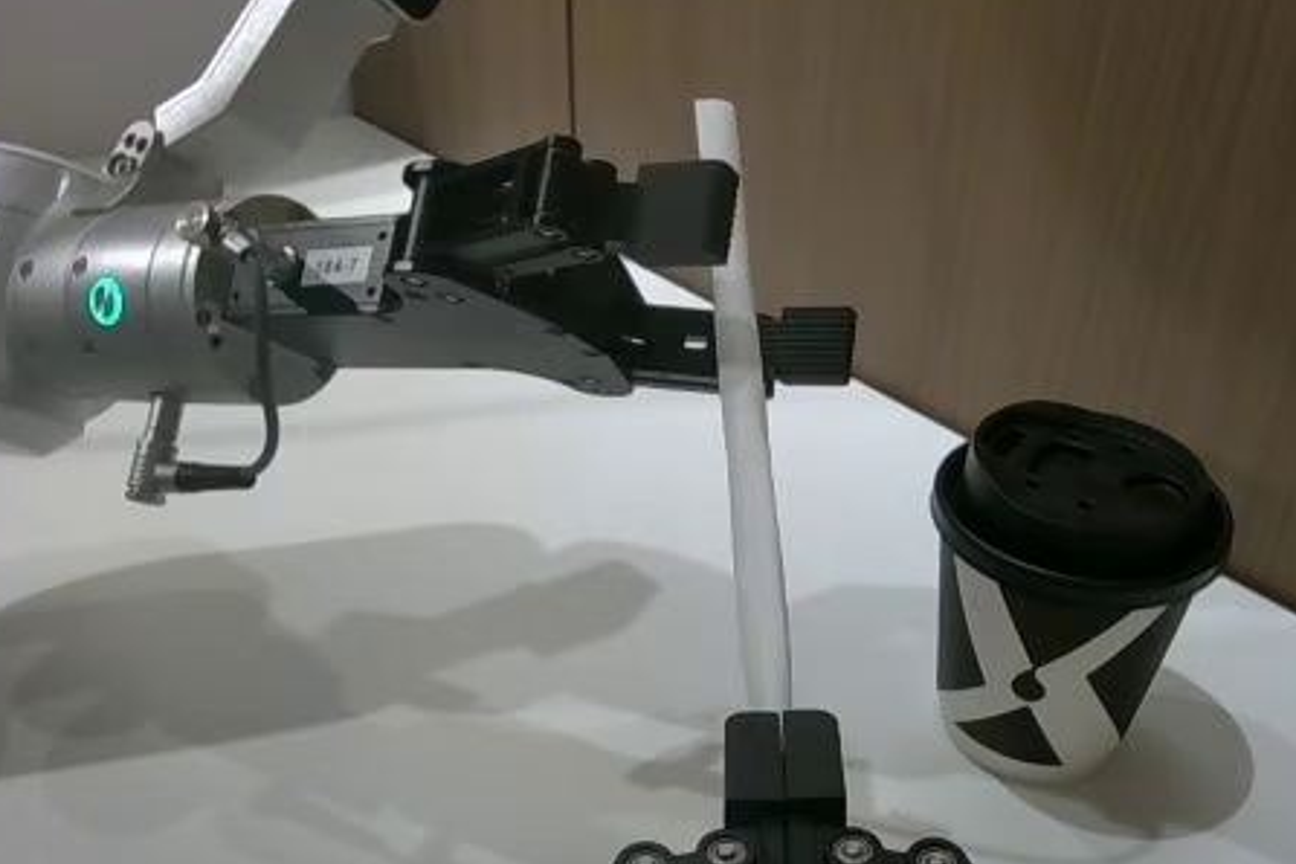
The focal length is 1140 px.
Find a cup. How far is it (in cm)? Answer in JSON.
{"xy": [1085, 529], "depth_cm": 32.2}
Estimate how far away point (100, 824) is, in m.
0.364
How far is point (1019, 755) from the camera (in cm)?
37.5
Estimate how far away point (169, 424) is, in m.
0.314
